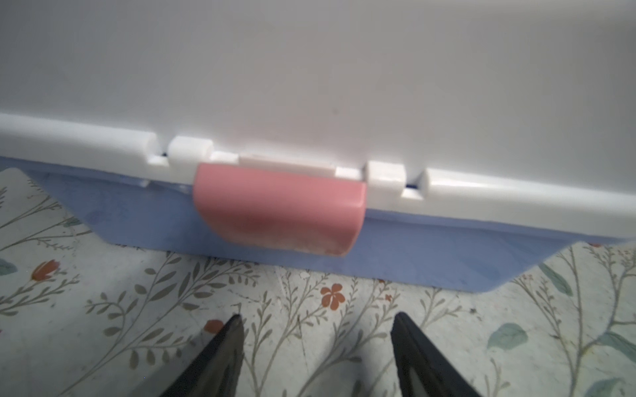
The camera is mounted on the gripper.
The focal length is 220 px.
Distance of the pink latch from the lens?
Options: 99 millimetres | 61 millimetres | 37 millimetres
61 millimetres
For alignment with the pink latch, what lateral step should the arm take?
Left 10 millimetres.
